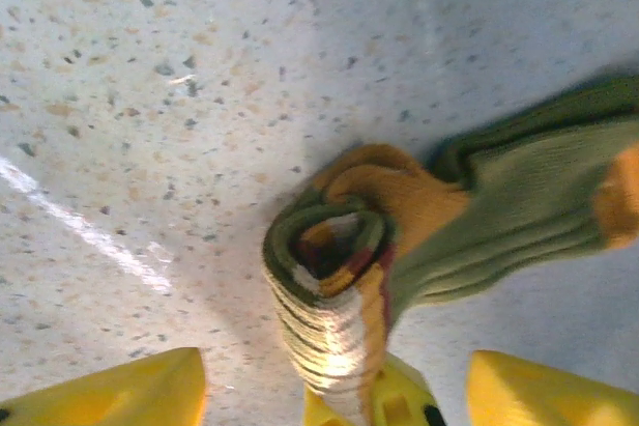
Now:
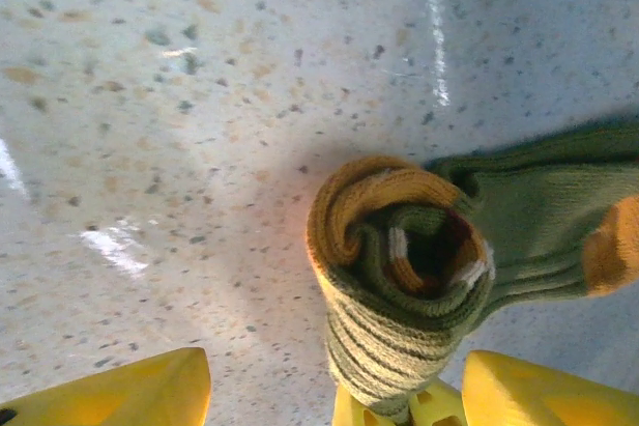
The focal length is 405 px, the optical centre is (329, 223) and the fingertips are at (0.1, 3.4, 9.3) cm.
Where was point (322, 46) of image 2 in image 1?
[301, 62]
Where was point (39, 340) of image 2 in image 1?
[83, 333]
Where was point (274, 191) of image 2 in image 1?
[273, 190]
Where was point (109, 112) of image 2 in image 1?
[129, 133]
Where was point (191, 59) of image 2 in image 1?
[192, 84]
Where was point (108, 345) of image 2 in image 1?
[140, 337]
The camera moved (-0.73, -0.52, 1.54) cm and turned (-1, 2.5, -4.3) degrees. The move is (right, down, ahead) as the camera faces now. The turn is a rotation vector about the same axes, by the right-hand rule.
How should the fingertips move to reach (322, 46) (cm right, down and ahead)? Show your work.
Match in image 1: (301, 62)
Lens distortion: small
Corrected for the turn = (301, 62) rotated by (1, -2.5, 4.3) degrees = (296, 51)
Parallax in x = 296 - 322 = -26 px
Pixels from centre = 296 - 329 = -33 px
Depth = (focal length * move right - pixels from centre * move ahead) / parallax = (405 * (-0.73) - (-33) * 1.54) / (-26) = (-295.65 - (-50.82)) / (-26) = -244.83 / (-26) = 9.4 cm
Right of the camera = (x - centre x) * depth / focal length = (322 - 329) * 9.4 / 405 = -0.2 cm
Down from the camera = (y - centre y) * depth / focal length = (46 - 223) * 9.4 / 405 = -4.1 cm
Offset = (right, down, depth) - fingertips = (-0.2, -4.1, 9.4) - (0.1, 3.4, 9.3) = (-0.3, -7.5, 0.1) cm
Between the fingers? no
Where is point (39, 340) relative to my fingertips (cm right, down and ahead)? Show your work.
Match in image 1: (83, 333)
Lens distortion: small
Corrected for the turn = (83, 333) rotated by (1, -2.5, 4.3) degrees = (52, 309)
Parallax in y = 309 - 340 = -31 px
Pixels from centre = 309 - 223 = 86 px
Depth = (focal length * move down - pixels from centre * move ahead) / parallax = (405 * (-0.52) - 86 * 1.54) / (-31) = (-210.6 - 132.44) / (-31) = -343.04 / (-31) = 11.1 cm
Right of the camera ≈ -8.1 cm
Down from the camera ≈ 3.3 cm
Offset = (right, down, depth) - fingertips = (-8.1, 3.3, 11.1) - (0.1, 3.4, 9.3) = (-8.2, -0.1, 1.8) cm
Between the fingers? no
